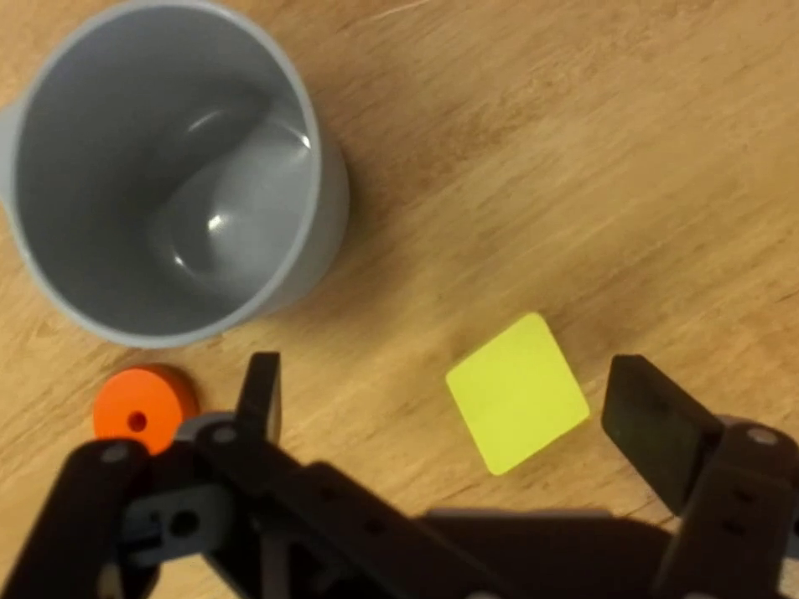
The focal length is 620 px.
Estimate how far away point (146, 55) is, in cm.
16.5
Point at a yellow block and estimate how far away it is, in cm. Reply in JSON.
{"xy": [518, 394], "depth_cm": 15.0}
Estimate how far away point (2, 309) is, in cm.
23.5
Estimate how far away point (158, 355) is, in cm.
21.7
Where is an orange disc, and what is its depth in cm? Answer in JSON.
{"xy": [141, 407], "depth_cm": 20.7}
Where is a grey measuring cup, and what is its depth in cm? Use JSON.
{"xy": [166, 184], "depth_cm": 20.8}
